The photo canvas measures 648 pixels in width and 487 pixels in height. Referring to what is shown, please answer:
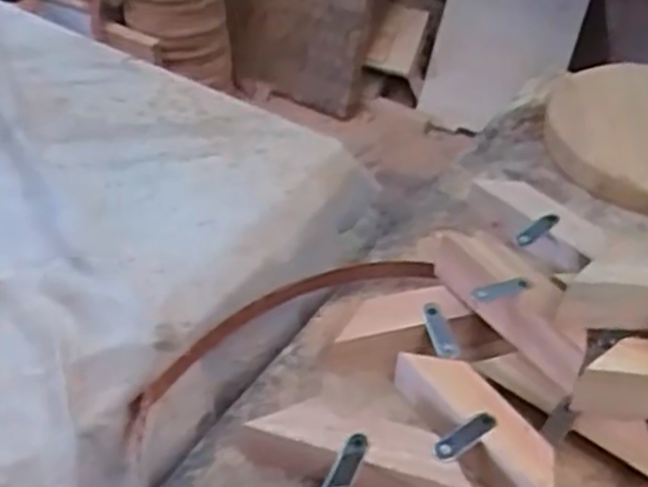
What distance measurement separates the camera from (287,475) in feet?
2.02

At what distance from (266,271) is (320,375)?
0.12 metres

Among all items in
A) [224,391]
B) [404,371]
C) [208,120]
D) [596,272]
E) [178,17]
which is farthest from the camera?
[178,17]

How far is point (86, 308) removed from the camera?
69.5 centimetres

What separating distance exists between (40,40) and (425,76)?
137.6cm

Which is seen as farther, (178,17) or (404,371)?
(178,17)

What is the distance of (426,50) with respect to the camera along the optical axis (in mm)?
2170

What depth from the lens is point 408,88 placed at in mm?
2211

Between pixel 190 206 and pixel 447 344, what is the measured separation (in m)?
0.26

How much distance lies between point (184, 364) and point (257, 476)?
0.386 feet

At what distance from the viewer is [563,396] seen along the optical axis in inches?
23.93

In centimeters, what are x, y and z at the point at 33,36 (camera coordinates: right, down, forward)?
(-29.8, -21.5, 95.3)

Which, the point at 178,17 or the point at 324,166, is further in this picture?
the point at 178,17

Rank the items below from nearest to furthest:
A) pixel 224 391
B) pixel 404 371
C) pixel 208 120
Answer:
pixel 404 371 < pixel 224 391 < pixel 208 120

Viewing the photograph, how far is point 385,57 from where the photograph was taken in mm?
2109

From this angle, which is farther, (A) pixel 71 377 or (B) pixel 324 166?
(B) pixel 324 166

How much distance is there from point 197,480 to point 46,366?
0.450ft

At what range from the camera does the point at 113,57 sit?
943 mm

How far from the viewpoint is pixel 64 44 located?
95.3cm

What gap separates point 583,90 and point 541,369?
41.9 cm

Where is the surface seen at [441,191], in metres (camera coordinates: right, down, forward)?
(0.115, -0.051, 0.846)

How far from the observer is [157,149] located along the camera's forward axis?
2.752 feet

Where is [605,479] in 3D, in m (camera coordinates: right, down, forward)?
(0.202, 0.170, 0.612)
